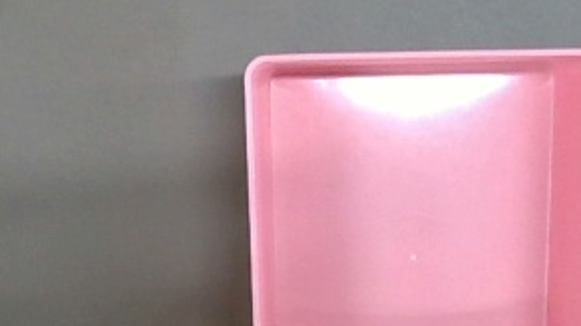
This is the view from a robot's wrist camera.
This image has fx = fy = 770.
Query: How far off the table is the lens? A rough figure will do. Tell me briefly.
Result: It's 60 cm up.
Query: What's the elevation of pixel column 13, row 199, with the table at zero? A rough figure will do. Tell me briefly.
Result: It's 0 cm up.
